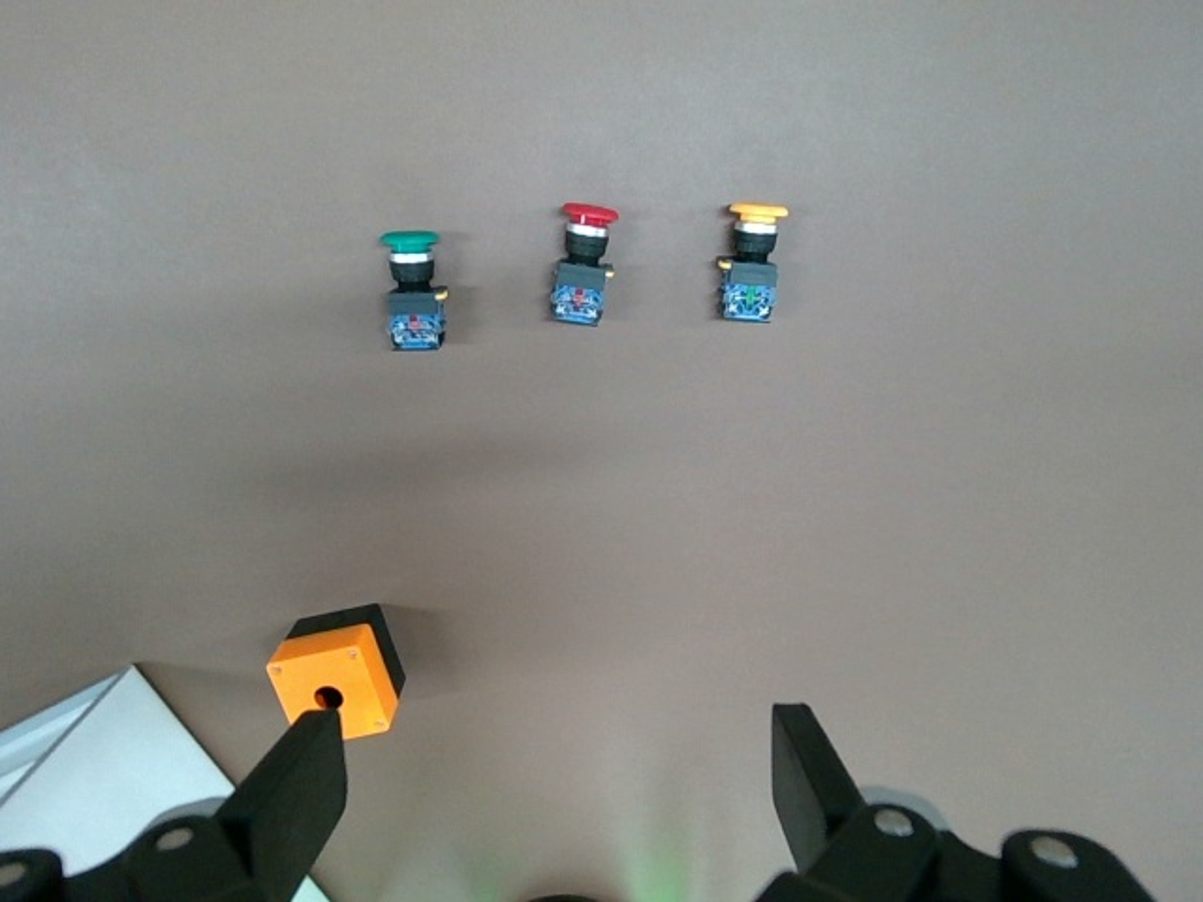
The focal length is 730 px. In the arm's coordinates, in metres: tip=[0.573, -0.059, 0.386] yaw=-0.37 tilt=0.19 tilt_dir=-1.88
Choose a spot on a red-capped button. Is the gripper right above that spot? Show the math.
Red-capped button: at (583, 215)
Spot straight below the gripper: (578, 377)
Offset right in the picture: about 0.007 m
Offset up in the picture: about 0.113 m
Picture right, in the arm's axes = (cos(yaw), sin(yaw)) = (cos(-0.37), sin(-0.37)) = (0.932, -0.362)
Picture up, in the arm's axes = (-sin(yaw), cos(yaw)) = (0.362, 0.932)
Move = offset right * picture right + offset up * picture up = 0.007 * (0.932, -0.362) + 0.113 * (0.362, 0.932) = (0.047, 0.103) m
Target = tip + move = (0.573, -0.059) + (0.047, 0.103) = (0.620, 0.044) m
Distance to move = sqrt(0.047^2 + 0.103^2) = 0.113 m
Lined up (within 0.02 m)? 0.113 >= 0.02, so no
